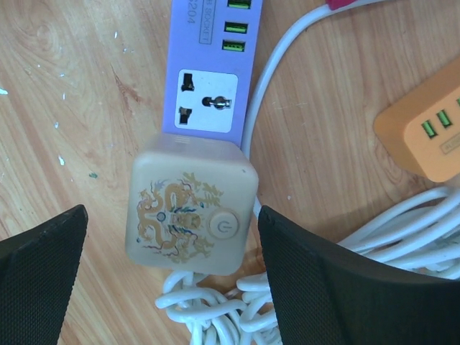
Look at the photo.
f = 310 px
### For someone standing across from the camera and looking straight back at it, is the cube near x=193, y=215 to the right or left of the orange strip near x=443, y=129?
Right

### Suppose a bug flipped the camera feed horizontally. Would the orange strip near x=443, y=129 then show up to the right or left of the cube near x=193, y=215?
Left

